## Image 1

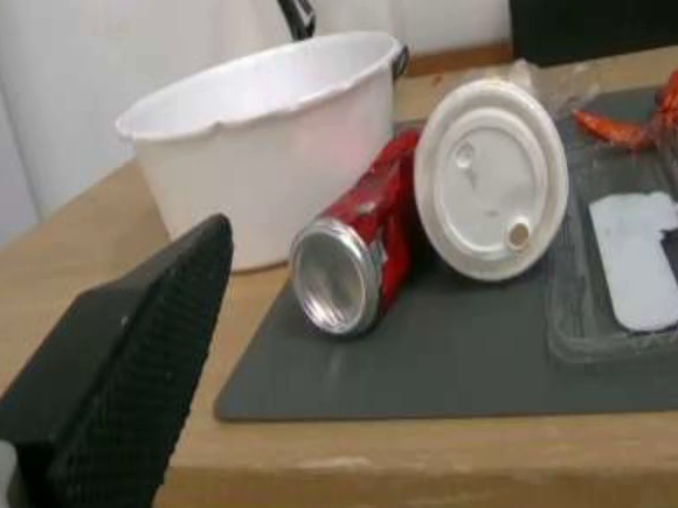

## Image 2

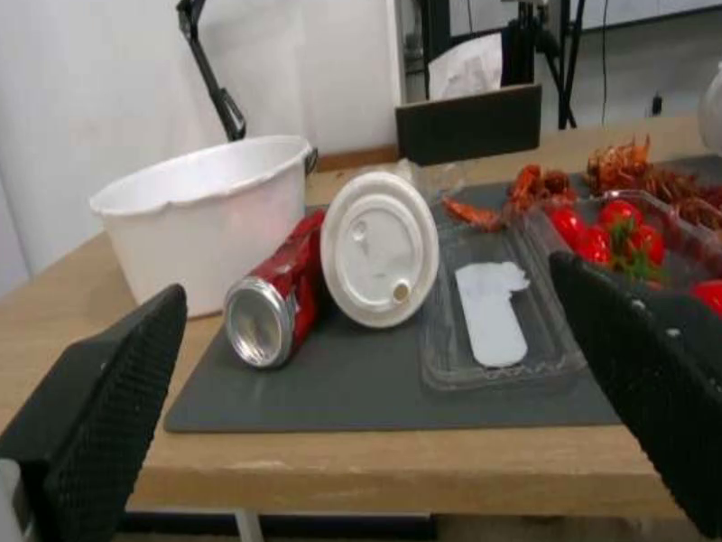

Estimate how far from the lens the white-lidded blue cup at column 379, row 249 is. That's 33.0cm.
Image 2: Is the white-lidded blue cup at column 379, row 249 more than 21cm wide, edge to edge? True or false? false
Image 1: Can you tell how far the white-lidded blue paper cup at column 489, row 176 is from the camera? Roughly 33.0cm from the viewpoint.
